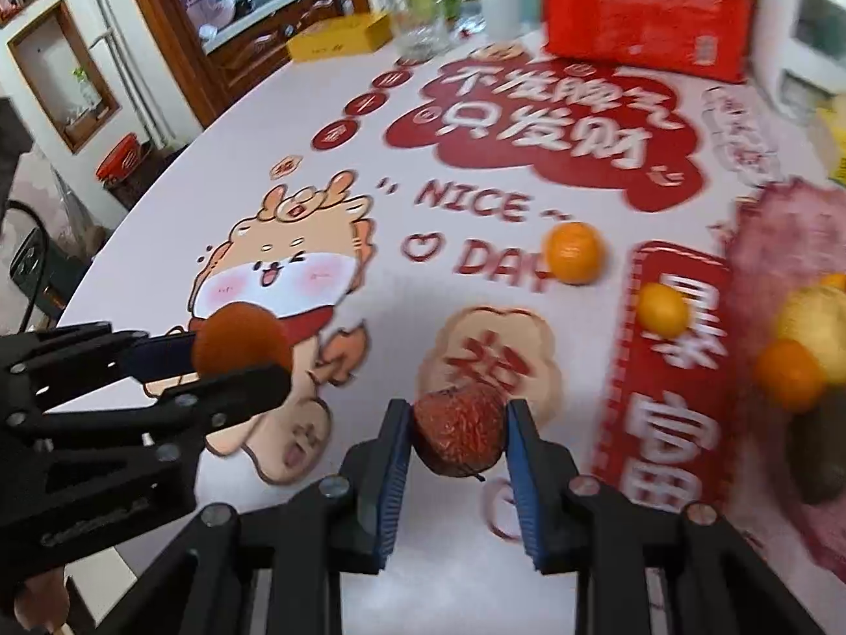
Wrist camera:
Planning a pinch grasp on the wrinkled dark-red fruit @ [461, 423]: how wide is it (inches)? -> 1 inch.
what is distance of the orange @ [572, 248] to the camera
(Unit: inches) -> 9 inches.
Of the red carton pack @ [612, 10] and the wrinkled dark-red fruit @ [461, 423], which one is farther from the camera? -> The red carton pack.
